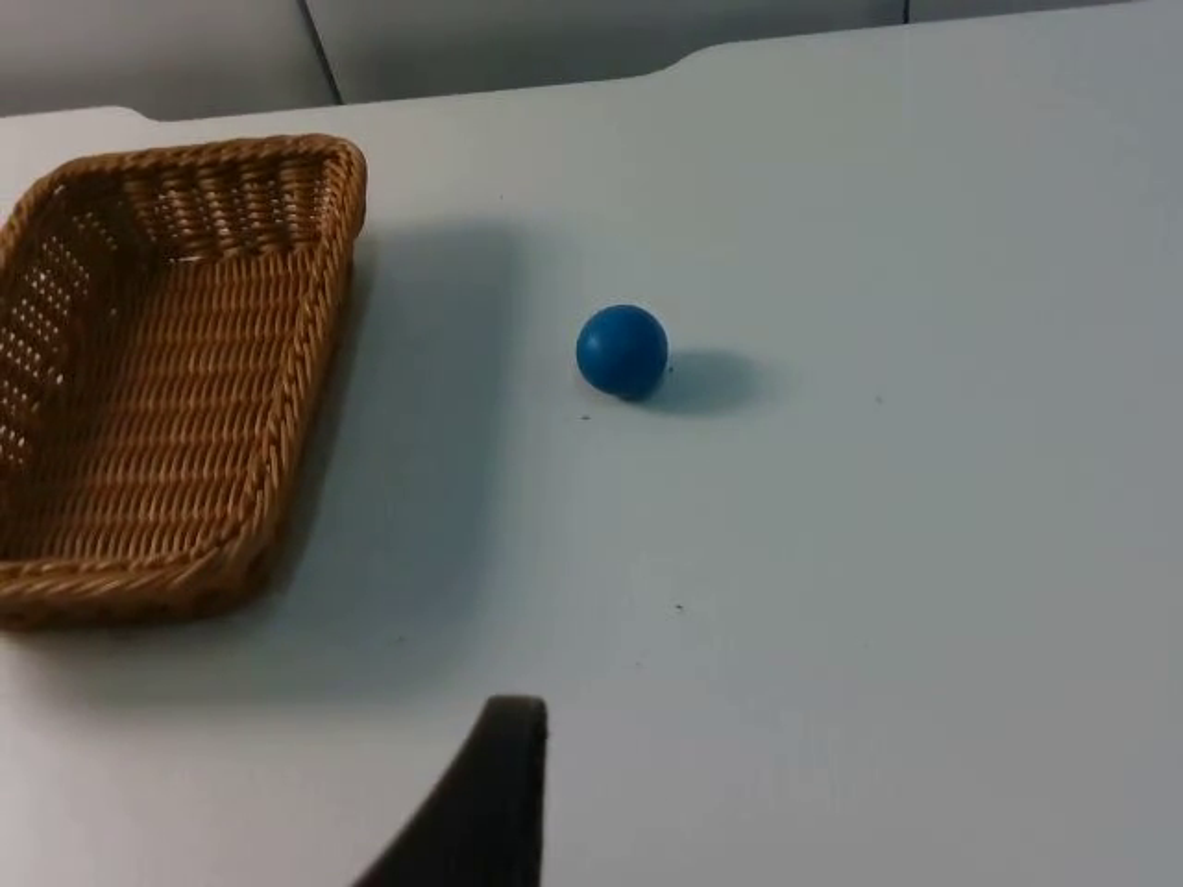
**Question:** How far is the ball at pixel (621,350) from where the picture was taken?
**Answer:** 511 millimeters

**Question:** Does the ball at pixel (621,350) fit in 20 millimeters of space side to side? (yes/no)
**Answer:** No

